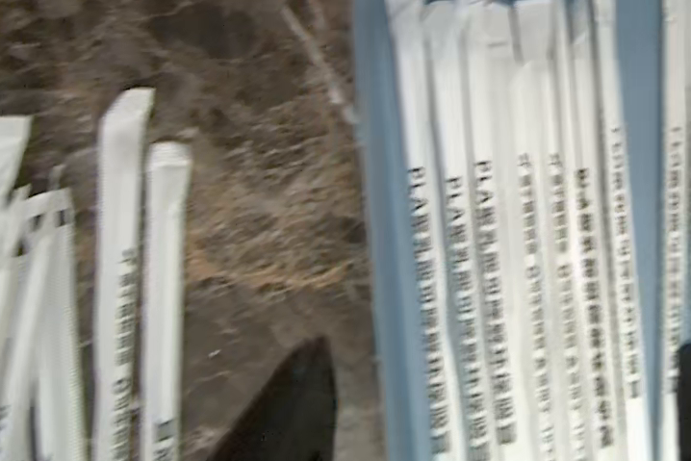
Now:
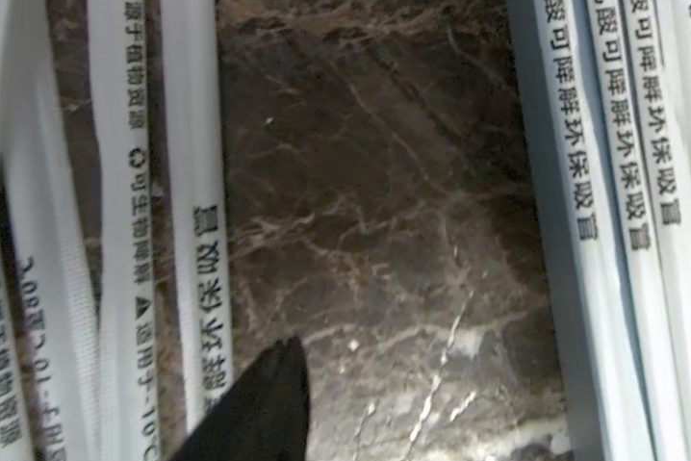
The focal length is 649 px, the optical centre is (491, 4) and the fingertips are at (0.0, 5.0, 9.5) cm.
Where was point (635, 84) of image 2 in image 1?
[483, 330]
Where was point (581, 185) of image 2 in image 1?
[437, 409]
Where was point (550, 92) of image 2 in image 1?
[415, 337]
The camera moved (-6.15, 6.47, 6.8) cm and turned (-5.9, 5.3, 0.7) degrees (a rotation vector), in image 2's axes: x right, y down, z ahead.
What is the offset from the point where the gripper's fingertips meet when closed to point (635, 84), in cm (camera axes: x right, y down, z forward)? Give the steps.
Match in image 1: (483, 330)
Lens distortion: small
Corrected for the turn = (483, 330) rotated by (5.9, -5.3, -0.7) degrees = (428, 252)
Parallax in x = 428 - 635 = -207 px
Pixels from centre = 428 - 491 = -63 px
Depth = (focal length * move right - pixels from centre * move ahead) / parallax = (649 * (-6.15) - (-63) * 6.8) / (-207) = (-3991.35 - (-428.4)) / (-207) = -3562.95 / (-207) = 17.2 cm
Right of the camera = (x - centre x) * depth / focal length = (635 - 491) * 17.2 / 649 = 3.8 cm
Down from the camera = (y - centre y) * depth / focal length = (84 - 4) * 17.2 / 649 = 2.1 cm
From the fingertips = (right, down, depth) - fingertips = (3.8, 2.1, 17.2) - (0.0, 5.0, 9.5) = (3.8, -2.9, 7.7) cm
Between the fingers? no
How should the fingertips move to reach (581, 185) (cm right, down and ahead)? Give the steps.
Match in image 1: (437, 409)
Lens distortion: small
Corrected for the turn = (437, 409) rotated by (5.9, -5.3, -0.7) degrees = (385, 326)
Parallax in x = 385 - 581 = -196 px
Pixels from centre = 385 - 491 = -106 px
Depth = (focal length * move right - pixels from centre * move ahead) / parallax = (649 * (-6.15) - (-106) * 6.8) / (-196) = (-3991.35 - (-720.8)) / (-196) = -3270.55 / (-196) = 16.7 cm
Right of the camera ~ 2.3 cm
Down from the camera ~ 4.4 cm
From the fingertips = (right, down, depth) - fingertips = (2.3, 4.4, 16.7) - (0.0, 5.0, 9.5) = (2.3, -0.6, 7.2) cm
Between the fingers? no
